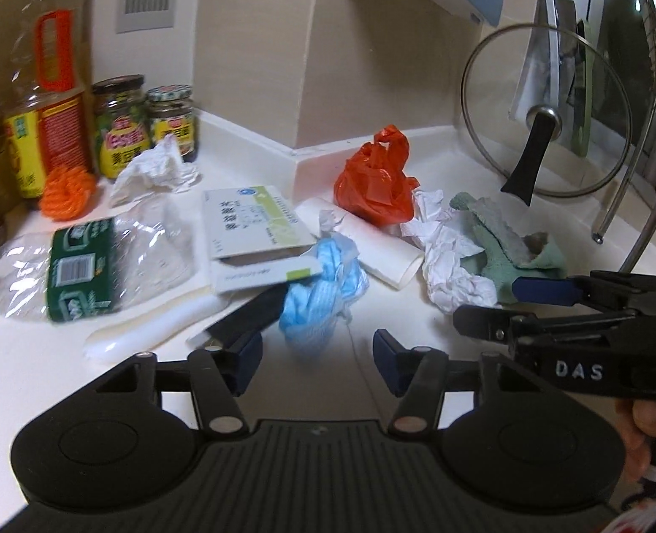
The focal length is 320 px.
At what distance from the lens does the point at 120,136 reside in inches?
10.42

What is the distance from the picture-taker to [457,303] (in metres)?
0.208

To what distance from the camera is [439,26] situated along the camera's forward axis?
0.323 meters

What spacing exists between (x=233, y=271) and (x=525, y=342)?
15.9 cm

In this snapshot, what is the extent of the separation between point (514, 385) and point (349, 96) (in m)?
0.302

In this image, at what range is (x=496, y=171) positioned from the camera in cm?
53.8

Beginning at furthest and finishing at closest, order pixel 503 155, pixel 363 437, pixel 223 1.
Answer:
pixel 503 155, pixel 223 1, pixel 363 437

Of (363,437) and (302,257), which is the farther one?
(302,257)

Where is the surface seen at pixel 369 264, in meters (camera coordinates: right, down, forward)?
(0.031, -0.001, 0.236)

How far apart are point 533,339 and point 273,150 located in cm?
26.6

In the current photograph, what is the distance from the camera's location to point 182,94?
11.67 inches

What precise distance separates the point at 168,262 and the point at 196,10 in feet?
1.150

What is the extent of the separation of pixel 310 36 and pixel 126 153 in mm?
230

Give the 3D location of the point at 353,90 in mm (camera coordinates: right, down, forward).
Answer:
(28, -183, 289)

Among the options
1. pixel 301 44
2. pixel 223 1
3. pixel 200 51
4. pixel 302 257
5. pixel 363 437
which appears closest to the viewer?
pixel 363 437

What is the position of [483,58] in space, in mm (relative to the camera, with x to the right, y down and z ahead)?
(312, -409, 464)

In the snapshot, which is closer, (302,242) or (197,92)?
(302,242)

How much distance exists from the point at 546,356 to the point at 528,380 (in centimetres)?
5.7

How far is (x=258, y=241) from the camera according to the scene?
0.656 feet

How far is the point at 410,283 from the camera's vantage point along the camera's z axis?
25.3cm

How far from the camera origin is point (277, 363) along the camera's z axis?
7.02 inches

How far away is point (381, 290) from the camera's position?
0.241 meters

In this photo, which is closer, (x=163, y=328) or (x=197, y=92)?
(x=163, y=328)
